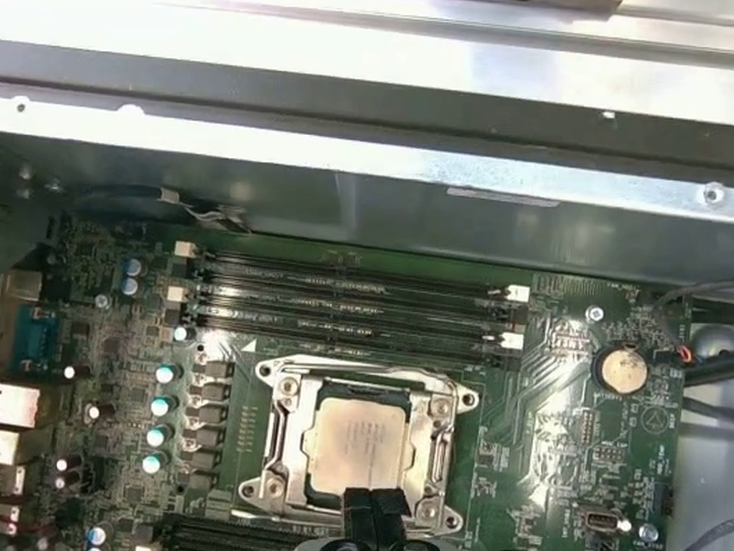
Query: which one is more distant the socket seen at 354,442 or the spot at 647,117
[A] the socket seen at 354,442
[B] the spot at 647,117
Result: [A] the socket seen at 354,442
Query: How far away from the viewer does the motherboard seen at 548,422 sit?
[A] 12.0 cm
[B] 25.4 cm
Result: [B] 25.4 cm
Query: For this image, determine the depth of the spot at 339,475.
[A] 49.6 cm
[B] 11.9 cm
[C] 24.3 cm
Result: [C] 24.3 cm
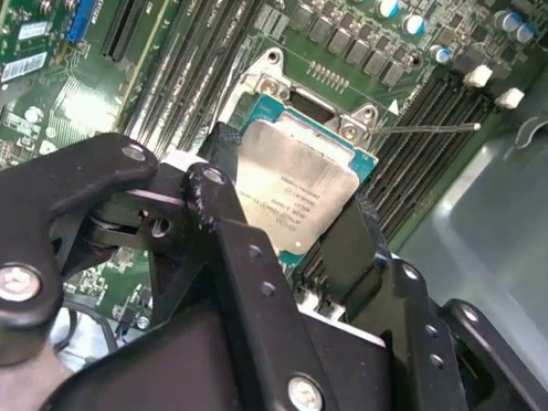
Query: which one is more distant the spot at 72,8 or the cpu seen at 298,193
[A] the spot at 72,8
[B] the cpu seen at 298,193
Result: [A] the spot at 72,8
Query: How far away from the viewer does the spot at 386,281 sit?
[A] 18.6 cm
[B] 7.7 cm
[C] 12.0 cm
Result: [C] 12.0 cm
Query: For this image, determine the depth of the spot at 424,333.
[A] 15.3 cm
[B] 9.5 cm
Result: [B] 9.5 cm
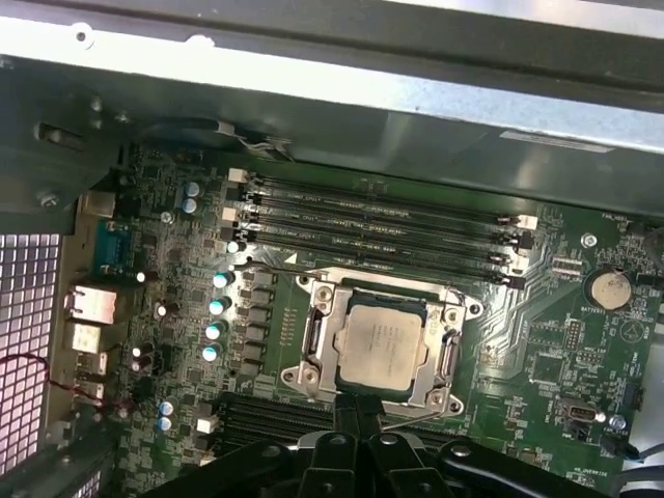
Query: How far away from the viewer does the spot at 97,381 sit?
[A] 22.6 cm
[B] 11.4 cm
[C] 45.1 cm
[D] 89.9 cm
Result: [A] 22.6 cm
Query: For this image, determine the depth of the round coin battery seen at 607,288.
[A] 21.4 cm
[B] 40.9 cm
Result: [A] 21.4 cm
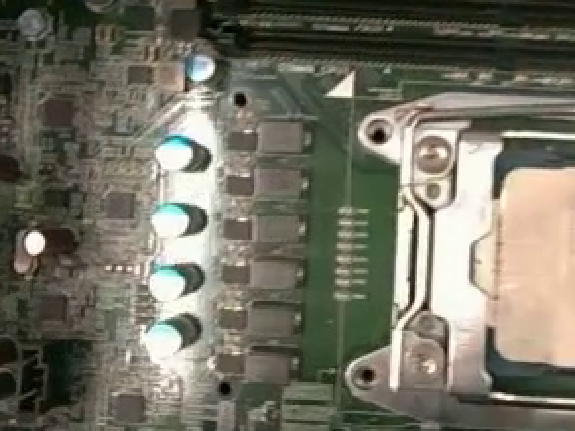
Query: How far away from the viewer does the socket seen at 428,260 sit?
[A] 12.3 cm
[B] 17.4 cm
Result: [B] 17.4 cm
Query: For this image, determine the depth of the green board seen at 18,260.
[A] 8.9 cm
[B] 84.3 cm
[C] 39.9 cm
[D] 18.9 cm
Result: [D] 18.9 cm
